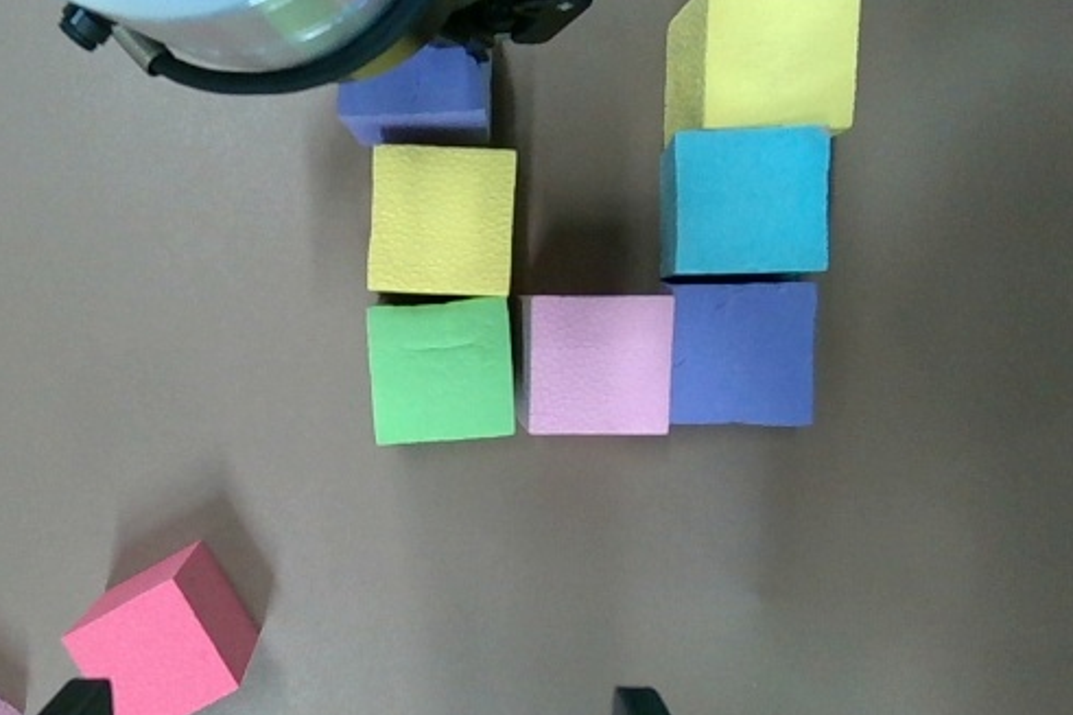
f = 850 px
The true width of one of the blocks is 2.3 inches.
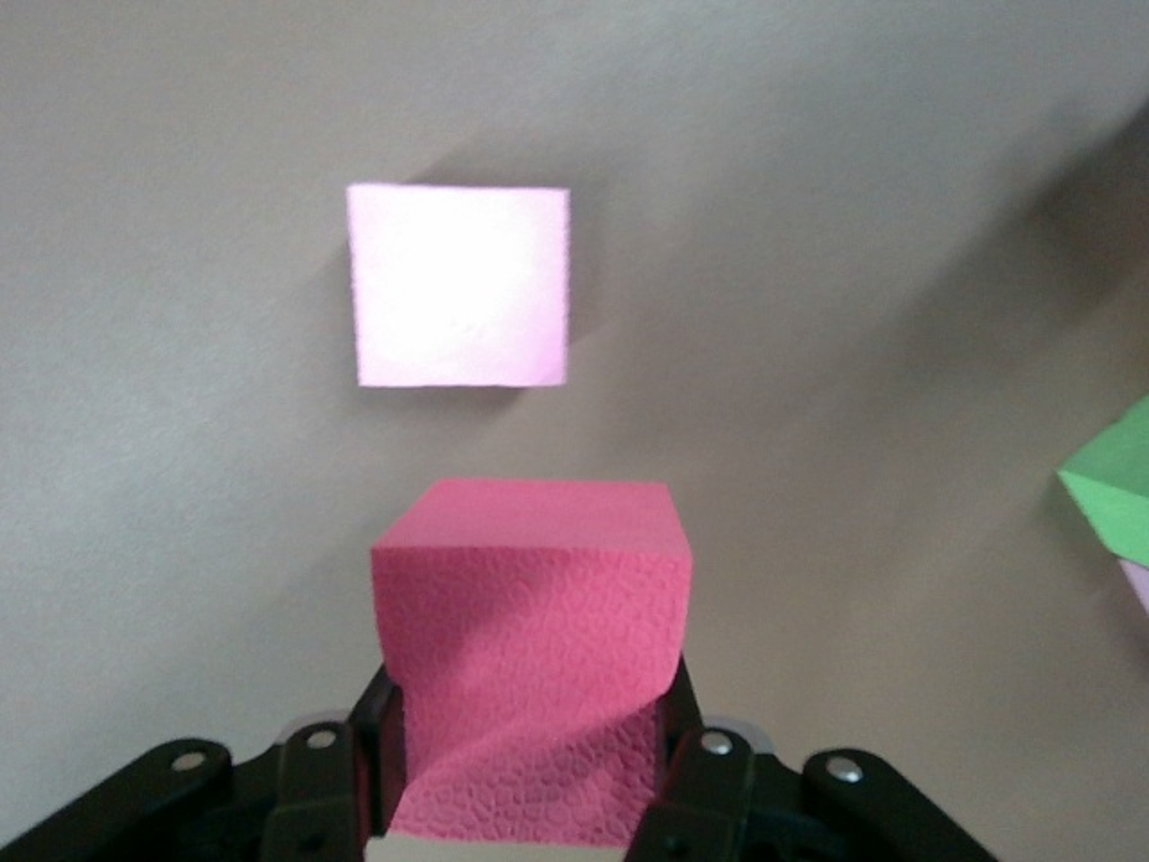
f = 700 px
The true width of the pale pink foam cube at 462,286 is 2.5 inches.
